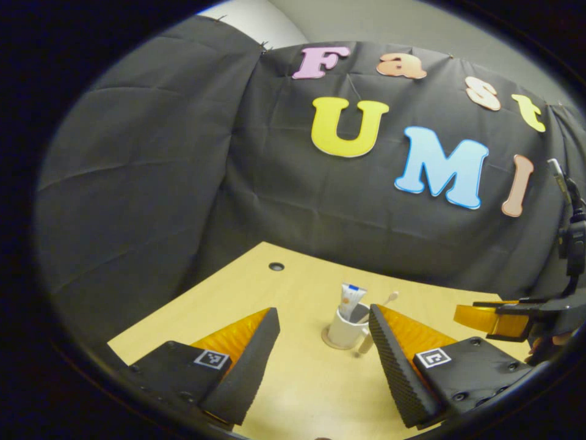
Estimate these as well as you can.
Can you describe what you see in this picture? A gripper's two jaws reach over a light wooden table toward a white cup holding a tube, with colorful letters spelling "Fast UMI" on a black backdrop and another gripper at the right.
Distance of the round pale coaster seen at (326, 340) relative to the white toothpaste tube seen at (353, 297)? Measure in metres. 0.161 meters
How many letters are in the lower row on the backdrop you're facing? There are three letters in the lower row.
Which one is more in the foreground, the white toothpaste tube seen at (353, 297) or the surface at (320, 293)? the white toothpaste tube seen at (353, 297)
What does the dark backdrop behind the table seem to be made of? It seems to be made of black fabric.
Please tell me whether the round pale coaster seen at (326, 340) or the surface at (372, 289) is farther from the camera. the surface at (372, 289)
Find the depth of the surface at (279, 230). Measure in metres. 1.031 meters
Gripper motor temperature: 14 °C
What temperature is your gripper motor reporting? 14 °C
